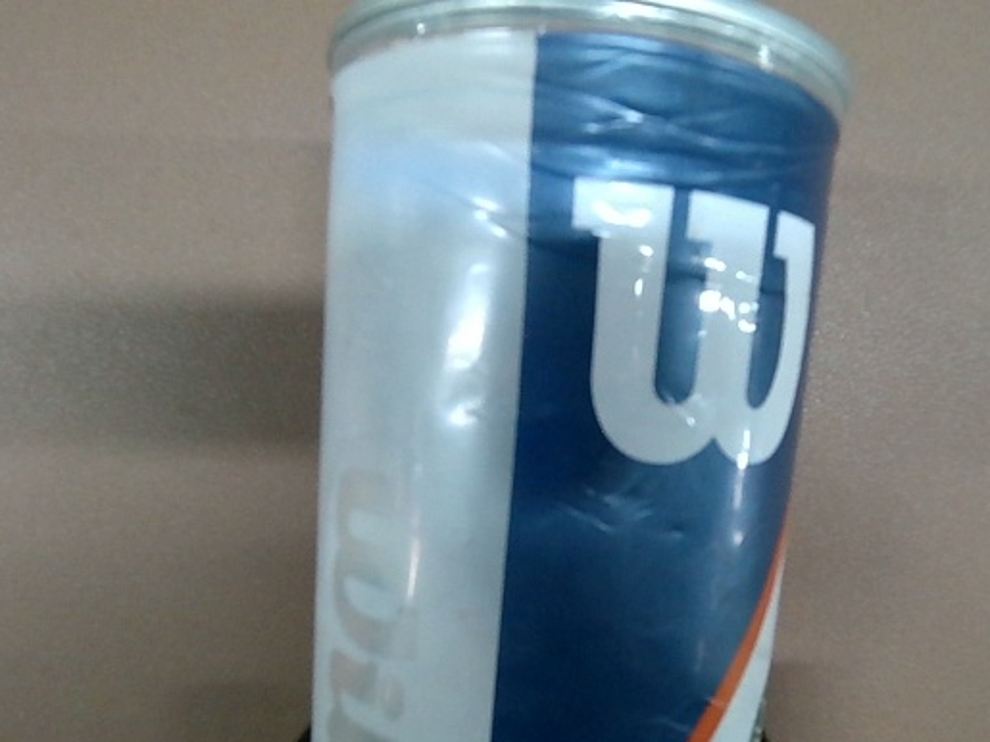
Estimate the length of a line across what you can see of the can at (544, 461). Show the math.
True size: about 6.5 cm
Edge pixels: (321, 455), (791, 469)
Size in pixels = sqrt((791 - 321)^2 + (469 - 455)^2) = 470 px
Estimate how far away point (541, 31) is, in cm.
8.2
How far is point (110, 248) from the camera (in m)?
0.142
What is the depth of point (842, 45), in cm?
14.2
